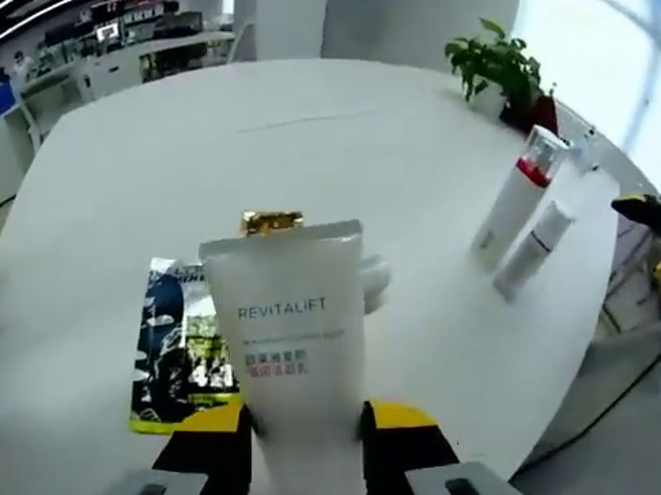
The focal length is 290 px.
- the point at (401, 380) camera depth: 20.7 centimeters
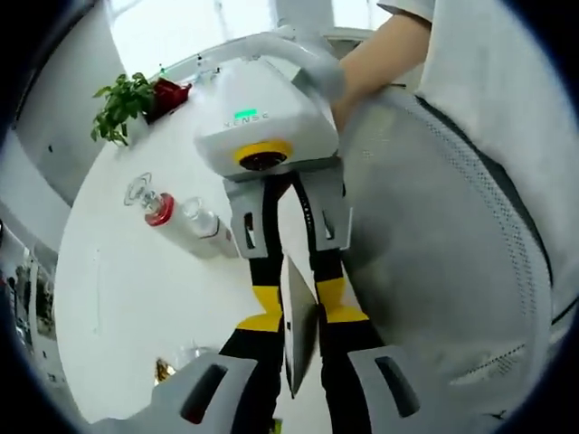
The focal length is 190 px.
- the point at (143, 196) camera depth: 15.2 centimeters
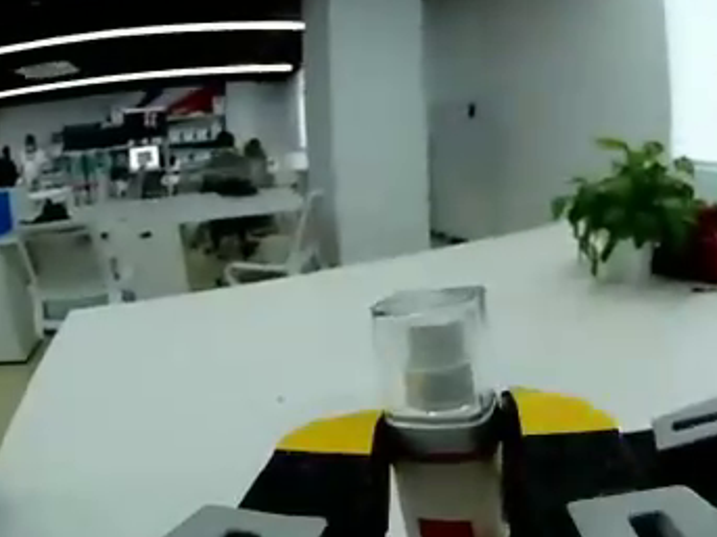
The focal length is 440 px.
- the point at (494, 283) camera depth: 107.0 centimeters
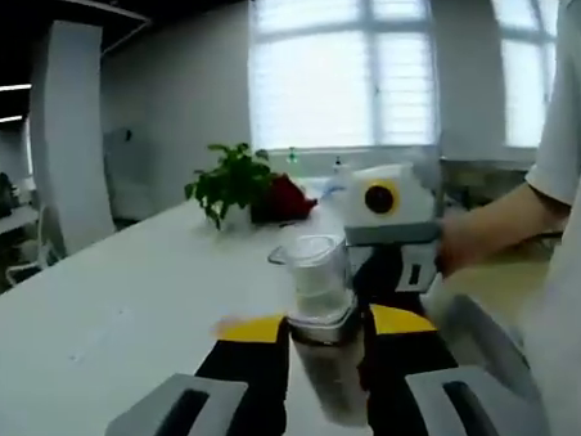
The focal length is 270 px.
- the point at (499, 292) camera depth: 143.4 centimeters
